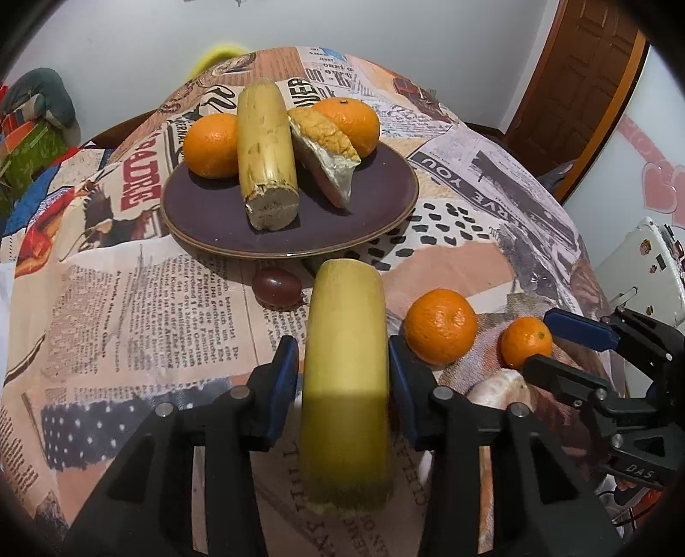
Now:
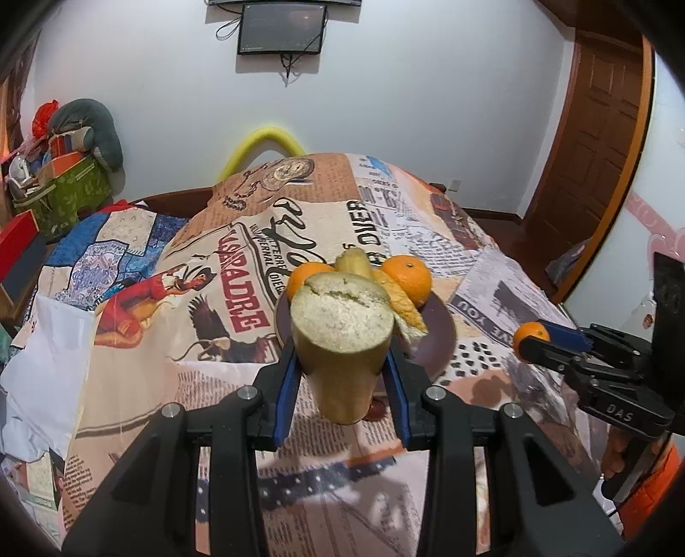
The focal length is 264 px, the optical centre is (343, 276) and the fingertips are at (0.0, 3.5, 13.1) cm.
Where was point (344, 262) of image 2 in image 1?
[245, 95]
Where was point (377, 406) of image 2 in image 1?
[286, 282]
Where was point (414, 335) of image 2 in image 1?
[341, 168]
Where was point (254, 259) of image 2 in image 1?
[165, 139]
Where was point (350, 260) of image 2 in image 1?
[252, 90]
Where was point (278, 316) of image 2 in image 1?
[168, 182]
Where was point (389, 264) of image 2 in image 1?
[318, 105]
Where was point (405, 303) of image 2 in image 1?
[326, 127]
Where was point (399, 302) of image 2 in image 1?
[317, 126]
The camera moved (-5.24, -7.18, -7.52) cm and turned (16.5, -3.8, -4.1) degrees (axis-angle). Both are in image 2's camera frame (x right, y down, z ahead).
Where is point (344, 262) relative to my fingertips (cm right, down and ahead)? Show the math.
Match in image 1: (245, 95)
Lens distortion: too large to triangulate
Depth ≈ 25.3 cm
Right of the camera = (x - centre x) · depth / focal length = (344 - 343) · 25.3 / 264 = 0.1 cm
Down from the camera = (y - centre y) · depth / focal length = (262 - 276) · 25.3 / 264 = -1.3 cm
Offset = (right, down, depth) - fingertips = (0.1, -1.3, 25.3) - (0.0, 3.5, 13.1) = (0.1, -4.8, 12.2) cm
Is that point where the fingertips would close? no
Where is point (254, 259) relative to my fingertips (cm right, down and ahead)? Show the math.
Match in image 1: (165, 139)
Lens distortion: too large to triangulate
Depth ≈ 33.1 cm
Right of the camera ≈ -11.6 cm
Down from the camera ≈ -2.3 cm
Offset = (right, down, depth) - fingertips = (-11.6, -2.3, 33.1) - (0.0, 3.5, 13.1) = (-11.6, -5.8, 20.0) cm
Is that point where the fingertips would close? no
